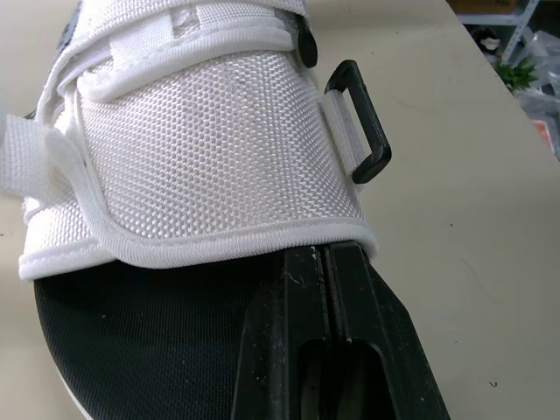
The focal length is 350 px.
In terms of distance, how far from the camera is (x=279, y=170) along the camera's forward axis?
0.080 m

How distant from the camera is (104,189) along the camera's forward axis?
84 millimetres

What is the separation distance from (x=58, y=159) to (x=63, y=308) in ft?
0.138

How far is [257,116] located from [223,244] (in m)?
0.032

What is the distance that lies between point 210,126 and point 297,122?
0.85 inches

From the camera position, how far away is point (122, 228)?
0.078 meters

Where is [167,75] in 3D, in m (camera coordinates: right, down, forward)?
(-0.029, -0.034, 0.088)

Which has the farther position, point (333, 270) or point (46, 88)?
point (46, 88)

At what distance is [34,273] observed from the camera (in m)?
0.085

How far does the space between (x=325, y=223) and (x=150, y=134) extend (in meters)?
0.047

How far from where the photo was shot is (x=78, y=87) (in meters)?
0.097

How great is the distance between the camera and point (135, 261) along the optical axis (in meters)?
0.076

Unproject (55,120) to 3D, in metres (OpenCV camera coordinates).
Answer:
(-0.065, -0.026, 0.098)

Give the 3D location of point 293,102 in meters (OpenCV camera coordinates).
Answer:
(0.003, -0.027, 0.089)

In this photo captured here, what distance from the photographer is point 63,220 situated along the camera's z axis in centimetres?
8.7

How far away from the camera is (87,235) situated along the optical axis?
0.083 metres

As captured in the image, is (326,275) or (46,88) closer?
(326,275)

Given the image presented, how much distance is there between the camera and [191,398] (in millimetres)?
84

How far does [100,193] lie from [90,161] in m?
0.011
